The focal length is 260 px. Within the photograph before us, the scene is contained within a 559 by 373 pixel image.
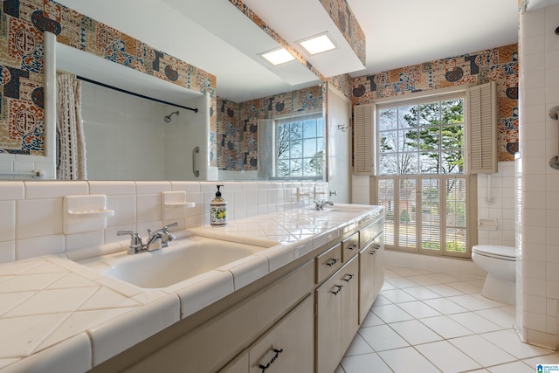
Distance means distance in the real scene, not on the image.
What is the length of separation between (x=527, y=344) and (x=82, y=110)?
9.08 ft

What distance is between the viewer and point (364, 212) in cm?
188

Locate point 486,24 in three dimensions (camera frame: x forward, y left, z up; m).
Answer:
(2.46, -1.95, 1.53)

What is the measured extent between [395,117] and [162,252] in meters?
3.46

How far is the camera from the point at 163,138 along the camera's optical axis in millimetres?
1074

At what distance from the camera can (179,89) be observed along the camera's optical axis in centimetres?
117

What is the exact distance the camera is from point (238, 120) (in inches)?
62.0

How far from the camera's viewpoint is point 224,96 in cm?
144

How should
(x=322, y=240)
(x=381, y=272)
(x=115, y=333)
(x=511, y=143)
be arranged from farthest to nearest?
1. (x=511, y=143)
2. (x=381, y=272)
3. (x=322, y=240)
4. (x=115, y=333)

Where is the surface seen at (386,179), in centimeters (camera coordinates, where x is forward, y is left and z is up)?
(350, -143, 9)

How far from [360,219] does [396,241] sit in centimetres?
214

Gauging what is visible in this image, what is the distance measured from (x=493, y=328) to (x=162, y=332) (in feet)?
7.87

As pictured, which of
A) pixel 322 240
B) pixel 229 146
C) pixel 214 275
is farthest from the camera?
pixel 229 146

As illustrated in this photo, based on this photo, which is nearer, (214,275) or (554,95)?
(214,275)

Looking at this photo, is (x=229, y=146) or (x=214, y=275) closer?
(x=214, y=275)

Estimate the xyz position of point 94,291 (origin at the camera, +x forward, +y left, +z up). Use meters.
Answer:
(0.52, 0.37, -0.21)

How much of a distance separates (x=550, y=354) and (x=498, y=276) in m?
0.77

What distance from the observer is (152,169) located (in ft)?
3.48

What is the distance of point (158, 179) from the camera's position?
3.56 ft

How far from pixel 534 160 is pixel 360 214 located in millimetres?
1157

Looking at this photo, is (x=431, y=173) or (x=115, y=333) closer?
(x=115, y=333)

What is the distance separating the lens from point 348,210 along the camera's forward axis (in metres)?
2.27

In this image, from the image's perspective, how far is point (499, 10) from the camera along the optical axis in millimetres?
2262
